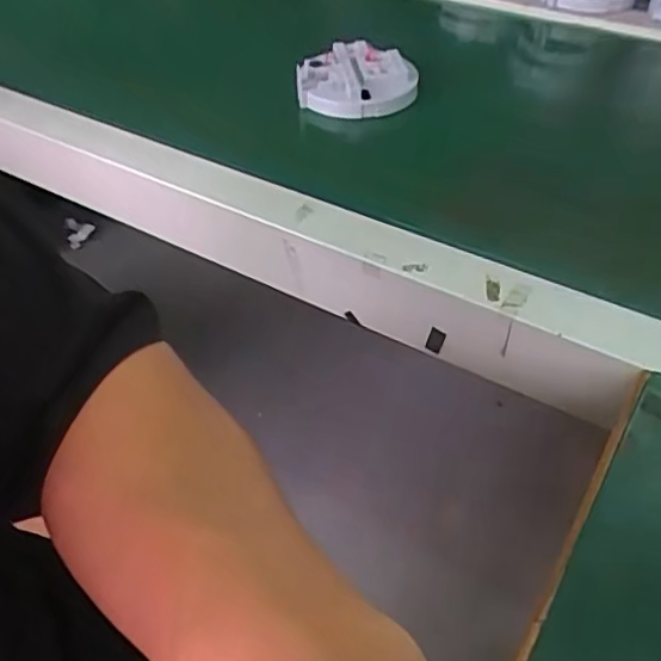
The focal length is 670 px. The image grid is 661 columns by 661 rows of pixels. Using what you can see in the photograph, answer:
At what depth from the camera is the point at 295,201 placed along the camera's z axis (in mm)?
458

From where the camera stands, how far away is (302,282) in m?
0.46

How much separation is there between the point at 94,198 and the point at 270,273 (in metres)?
0.18

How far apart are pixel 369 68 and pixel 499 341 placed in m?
0.29

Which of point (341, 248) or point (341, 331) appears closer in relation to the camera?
point (341, 248)

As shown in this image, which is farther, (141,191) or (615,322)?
(141,191)

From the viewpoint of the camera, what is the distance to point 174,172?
1.611 feet

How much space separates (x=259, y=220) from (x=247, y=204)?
2.2 cm

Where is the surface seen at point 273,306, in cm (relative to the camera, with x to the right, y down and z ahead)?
(-4.2, -1.8, 49.8)

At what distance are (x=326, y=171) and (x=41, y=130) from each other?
25.5 cm

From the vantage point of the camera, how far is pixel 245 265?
1.603ft

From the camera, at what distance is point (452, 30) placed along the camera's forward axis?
0.76 metres

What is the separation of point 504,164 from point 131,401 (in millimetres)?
657

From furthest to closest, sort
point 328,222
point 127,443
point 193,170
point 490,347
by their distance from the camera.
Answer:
point 193,170 > point 328,222 > point 490,347 > point 127,443

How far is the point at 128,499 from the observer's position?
0.21 meters

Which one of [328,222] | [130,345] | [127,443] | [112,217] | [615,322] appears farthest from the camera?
[112,217]

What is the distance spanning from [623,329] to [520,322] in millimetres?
53

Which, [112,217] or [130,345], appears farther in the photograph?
[112,217]

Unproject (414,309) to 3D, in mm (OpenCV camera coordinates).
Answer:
(53, -13, 417)

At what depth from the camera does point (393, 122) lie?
1.831ft

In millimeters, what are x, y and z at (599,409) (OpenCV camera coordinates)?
(153, 45, 380)

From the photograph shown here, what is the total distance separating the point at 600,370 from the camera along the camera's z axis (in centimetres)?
36.5

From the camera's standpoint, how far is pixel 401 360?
1.475 ft
